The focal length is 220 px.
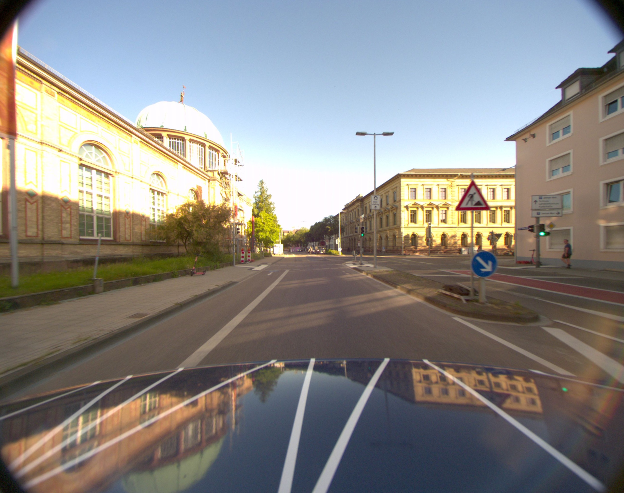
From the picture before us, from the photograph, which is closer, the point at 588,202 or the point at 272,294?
the point at 272,294

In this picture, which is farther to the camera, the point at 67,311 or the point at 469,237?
the point at 469,237

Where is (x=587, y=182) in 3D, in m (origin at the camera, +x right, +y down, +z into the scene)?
(17.79, -4.32, 14.21)

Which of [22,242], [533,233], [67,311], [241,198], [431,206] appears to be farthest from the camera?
[431,206]

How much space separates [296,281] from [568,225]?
1944 centimetres

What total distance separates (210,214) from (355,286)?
12.9 m

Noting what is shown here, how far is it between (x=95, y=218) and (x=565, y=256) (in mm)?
32616

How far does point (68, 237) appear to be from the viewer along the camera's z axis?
449 inches

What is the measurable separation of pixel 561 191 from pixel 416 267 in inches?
449

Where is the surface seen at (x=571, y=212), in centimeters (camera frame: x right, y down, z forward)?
(1777, -251, 1507)

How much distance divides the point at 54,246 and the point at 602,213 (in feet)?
100

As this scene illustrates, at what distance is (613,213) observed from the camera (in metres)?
12.9

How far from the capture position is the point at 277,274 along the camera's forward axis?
14064 millimetres

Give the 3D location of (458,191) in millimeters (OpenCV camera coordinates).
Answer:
(29891, -11646, 44930)

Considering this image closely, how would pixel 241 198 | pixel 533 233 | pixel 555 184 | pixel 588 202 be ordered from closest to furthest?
1. pixel 588 202
2. pixel 555 184
3. pixel 533 233
4. pixel 241 198

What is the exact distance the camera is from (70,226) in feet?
37.8

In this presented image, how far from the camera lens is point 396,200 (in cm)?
4783

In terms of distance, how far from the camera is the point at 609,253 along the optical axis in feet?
43.0

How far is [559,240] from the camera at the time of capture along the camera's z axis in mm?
15997

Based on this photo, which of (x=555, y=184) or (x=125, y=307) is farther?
(x=555, y=184)

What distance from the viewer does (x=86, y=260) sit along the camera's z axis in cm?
1221

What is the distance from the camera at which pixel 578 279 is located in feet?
35.3

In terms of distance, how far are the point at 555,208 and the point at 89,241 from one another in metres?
29.8
